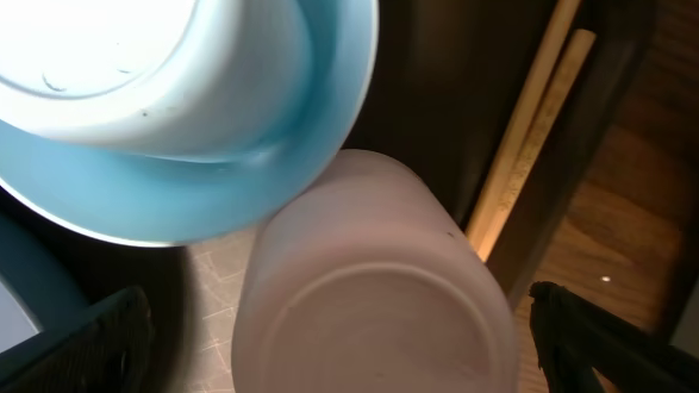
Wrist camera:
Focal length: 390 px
gripper-frame in-plane gripper move to the black tray @ (463, 12): right: 51 millimetres, then up: 67 millimetres
fingertip approach offset of the black tray @ (463, 12): 92 millimetres
